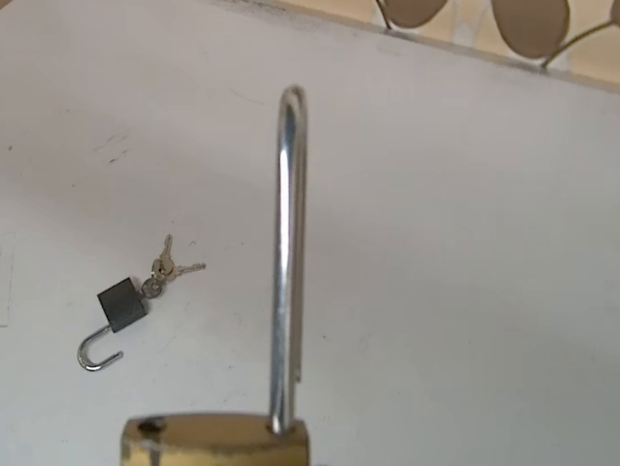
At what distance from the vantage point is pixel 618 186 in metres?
0.499

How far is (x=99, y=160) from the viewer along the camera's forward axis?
0.523 metres

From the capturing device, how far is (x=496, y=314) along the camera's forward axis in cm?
43.4

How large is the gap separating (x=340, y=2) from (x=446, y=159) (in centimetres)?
24.8

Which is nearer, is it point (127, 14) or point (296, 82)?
point (296, 82)

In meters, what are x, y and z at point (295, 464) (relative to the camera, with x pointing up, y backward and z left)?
(-0.032, -0.091, 0.003)

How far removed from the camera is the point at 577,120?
0.542 metres

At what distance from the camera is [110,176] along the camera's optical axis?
0.509 metres

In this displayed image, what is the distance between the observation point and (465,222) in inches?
18.85

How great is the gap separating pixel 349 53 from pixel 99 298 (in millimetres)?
353

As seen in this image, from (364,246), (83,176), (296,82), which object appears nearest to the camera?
(364,246)

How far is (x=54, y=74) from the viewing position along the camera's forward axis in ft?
1.973

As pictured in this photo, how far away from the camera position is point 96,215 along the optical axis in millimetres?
485

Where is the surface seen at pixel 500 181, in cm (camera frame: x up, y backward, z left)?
(4.2, -50.2, -15.1)

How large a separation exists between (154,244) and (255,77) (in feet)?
0.706

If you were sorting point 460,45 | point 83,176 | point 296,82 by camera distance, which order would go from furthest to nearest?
point 460,45 > point 296,82 > point 83,176

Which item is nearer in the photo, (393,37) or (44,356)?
(44,356)

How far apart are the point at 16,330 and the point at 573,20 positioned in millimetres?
553

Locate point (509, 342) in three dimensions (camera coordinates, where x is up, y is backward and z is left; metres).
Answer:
(-0.066, -0.421, -0.129)

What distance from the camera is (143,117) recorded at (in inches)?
21.86

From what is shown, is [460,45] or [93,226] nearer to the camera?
[93,226]

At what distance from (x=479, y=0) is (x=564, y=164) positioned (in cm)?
18.5

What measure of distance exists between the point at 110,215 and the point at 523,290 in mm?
330
